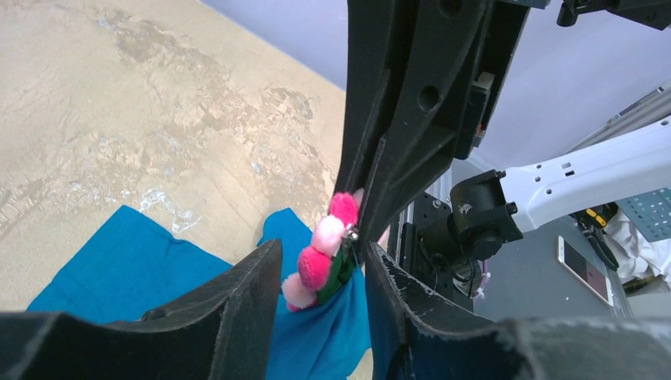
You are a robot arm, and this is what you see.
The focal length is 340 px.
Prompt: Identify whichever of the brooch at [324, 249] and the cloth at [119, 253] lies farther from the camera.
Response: The cloth.

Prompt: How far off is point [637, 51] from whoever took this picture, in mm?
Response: 518 mm.

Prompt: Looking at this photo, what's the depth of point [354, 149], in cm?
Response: 15.1 cm.

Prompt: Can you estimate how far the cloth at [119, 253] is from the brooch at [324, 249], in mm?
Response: 254 mm.

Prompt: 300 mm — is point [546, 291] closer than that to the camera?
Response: No.

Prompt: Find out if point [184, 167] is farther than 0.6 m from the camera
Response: No.

